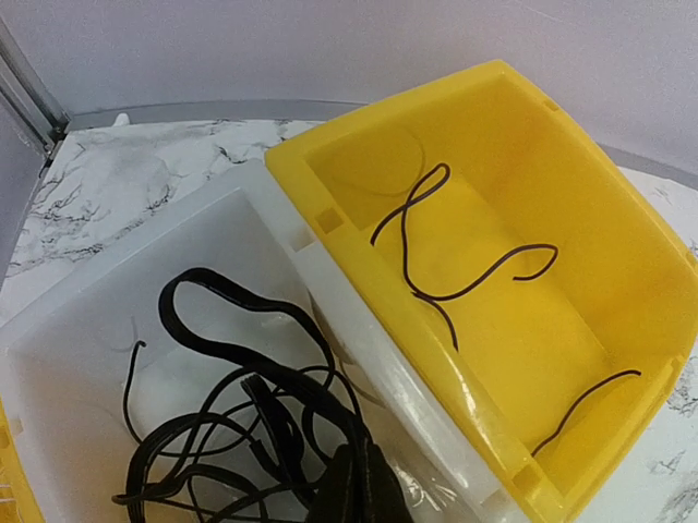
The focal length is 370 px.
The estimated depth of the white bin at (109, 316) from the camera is 10.9 centimetres.
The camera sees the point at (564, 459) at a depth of 12.8 centimetres.
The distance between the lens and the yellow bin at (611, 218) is 12.5 centimetres.
